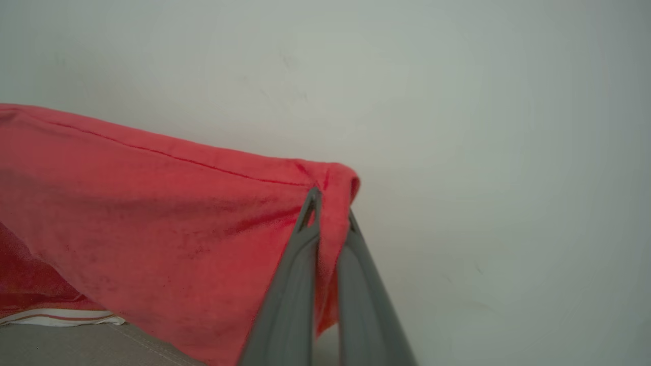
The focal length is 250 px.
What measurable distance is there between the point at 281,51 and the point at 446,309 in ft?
1.081

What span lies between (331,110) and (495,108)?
0.127 metres

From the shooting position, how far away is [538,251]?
22.4 centimetres

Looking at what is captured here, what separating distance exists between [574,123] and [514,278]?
0.159 m

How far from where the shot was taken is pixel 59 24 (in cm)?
25.9

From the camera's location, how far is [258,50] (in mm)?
213

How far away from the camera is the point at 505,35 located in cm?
16.2

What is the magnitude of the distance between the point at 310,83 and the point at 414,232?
176 millimetres

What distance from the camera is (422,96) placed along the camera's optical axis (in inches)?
7.62

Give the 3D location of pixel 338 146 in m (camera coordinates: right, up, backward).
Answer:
(0.014, 0.031, -0.232)

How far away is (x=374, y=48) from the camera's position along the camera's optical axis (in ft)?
0.616

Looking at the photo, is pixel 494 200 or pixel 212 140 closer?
pixel 494 200

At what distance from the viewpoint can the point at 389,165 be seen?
227 mm

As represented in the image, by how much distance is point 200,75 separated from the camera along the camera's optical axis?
239 millimetres

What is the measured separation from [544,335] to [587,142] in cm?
23.1

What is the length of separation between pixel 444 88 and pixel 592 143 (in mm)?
116

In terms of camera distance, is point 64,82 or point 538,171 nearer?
point 538,171

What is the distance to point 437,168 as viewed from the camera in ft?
0.708

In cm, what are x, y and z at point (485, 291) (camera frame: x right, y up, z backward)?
(17.5, -12.1, -26.1)

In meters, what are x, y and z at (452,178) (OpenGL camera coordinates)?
(0.113, 0.001, -0.216)

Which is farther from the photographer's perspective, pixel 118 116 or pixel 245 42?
pixel 118 116
